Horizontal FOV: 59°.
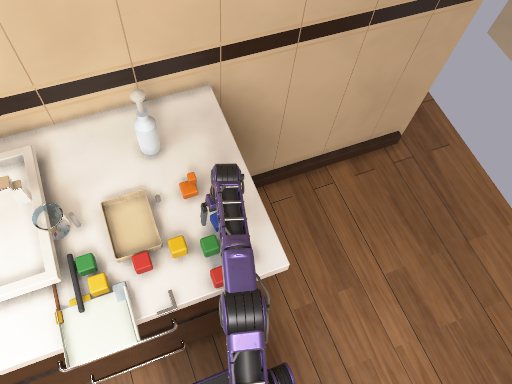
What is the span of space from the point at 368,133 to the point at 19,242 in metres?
1.847

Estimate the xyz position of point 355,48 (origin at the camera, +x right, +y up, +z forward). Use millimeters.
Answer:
(400, 577, 1809)

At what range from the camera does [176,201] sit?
1.431 meters

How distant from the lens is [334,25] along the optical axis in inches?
64.77

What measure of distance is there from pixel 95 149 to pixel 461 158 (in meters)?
2.103

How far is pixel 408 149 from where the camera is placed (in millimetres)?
2669

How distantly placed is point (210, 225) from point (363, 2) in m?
0.958

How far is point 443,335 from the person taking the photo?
216.7cm

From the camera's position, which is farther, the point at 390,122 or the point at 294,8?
the point at 390,122

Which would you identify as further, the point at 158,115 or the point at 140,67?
the point at 158,115

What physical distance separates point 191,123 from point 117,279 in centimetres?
59.1

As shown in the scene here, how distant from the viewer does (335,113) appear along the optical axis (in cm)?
218.8

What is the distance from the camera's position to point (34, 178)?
1.360 metres

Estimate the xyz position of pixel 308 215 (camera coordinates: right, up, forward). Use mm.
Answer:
(282, -126, 2420)

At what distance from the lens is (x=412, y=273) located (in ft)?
7.561

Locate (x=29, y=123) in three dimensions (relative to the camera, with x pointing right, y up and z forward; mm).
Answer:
(-750, 227, 1491)

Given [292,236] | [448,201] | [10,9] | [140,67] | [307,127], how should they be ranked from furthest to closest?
[448,201] → [292,236] → [307,127] → [140,67] → [10,9]

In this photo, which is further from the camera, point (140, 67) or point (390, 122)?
point (390, 122)

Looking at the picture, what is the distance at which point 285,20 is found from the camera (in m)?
1.531

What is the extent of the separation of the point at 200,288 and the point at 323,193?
1.328 meters

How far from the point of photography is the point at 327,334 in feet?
6.995

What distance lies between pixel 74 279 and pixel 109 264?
10.3 centimetres

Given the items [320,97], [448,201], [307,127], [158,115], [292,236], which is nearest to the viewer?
[158,115]
